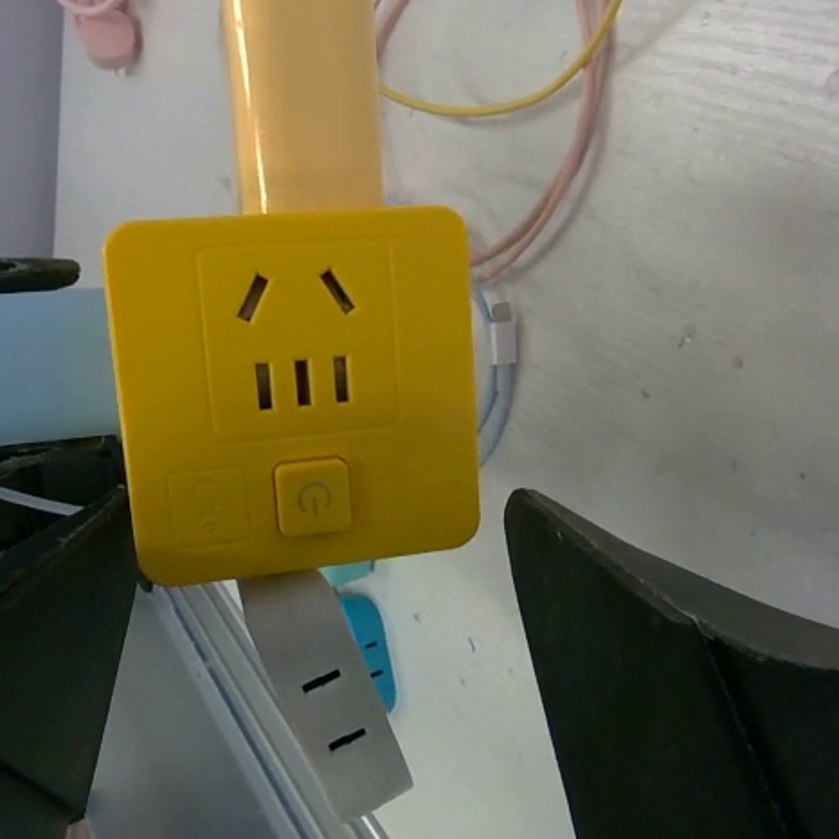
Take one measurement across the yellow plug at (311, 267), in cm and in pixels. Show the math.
True size ~ 5.7 cm
Opposite edges: (106, 290), (466, 251)
Size in the image = sqrt((466 - 106)**2 + (290 - 251)**2) = 362 px
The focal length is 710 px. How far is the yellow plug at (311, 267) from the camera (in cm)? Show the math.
Depth = focal length * true size / size in the image = 710 * 5.7 / 362 = 11.2 cm
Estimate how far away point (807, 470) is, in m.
0.17
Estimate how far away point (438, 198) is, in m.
0.26
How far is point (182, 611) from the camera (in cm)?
49.6
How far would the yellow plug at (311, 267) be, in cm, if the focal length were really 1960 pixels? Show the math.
Depth = focal length * true size / size in the image = 1960 * 5.7 / 362 = 30.9 cm
